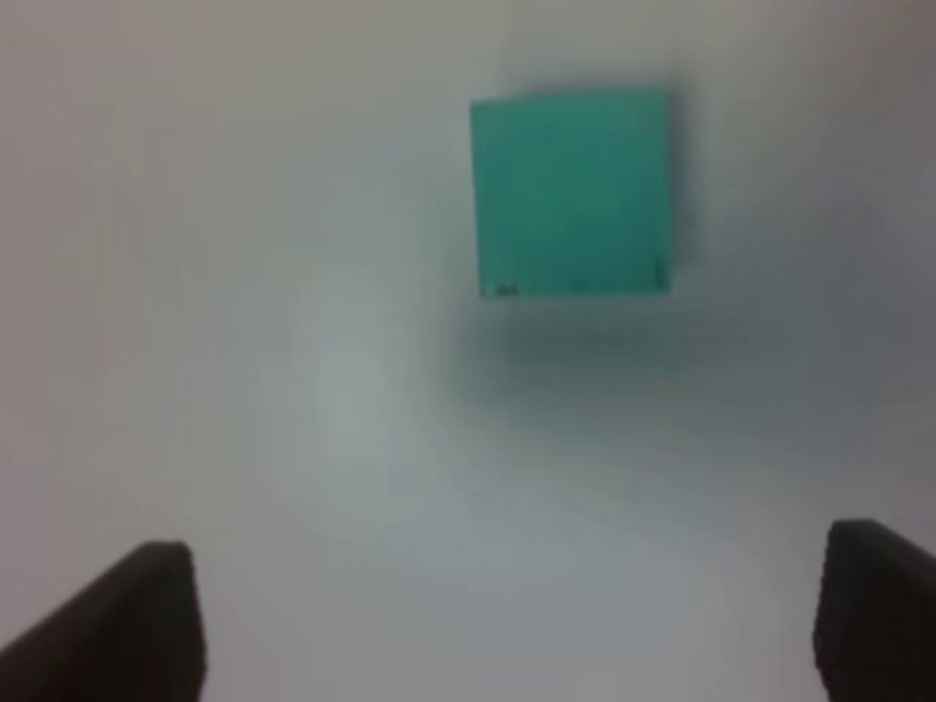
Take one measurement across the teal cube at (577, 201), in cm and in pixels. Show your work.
Actual size ≈ 4.2 cm
Edge pixels: (573, 92), (582, 296)
Apparent size = √((582 - 573)² + (296 - 92)²) = 204 px
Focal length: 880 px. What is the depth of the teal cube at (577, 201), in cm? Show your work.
Distance = focal length · actual size / apparent size = 880 · 4.2 / 204 = 18.1 cm
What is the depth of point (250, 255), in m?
0.23
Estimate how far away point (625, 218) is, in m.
0.18
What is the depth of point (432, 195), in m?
0.22
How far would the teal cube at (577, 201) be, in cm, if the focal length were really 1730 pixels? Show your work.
Distance = focal length · actual size / apparent size = 1730 · 4.2 / 204 = 35.6 cm
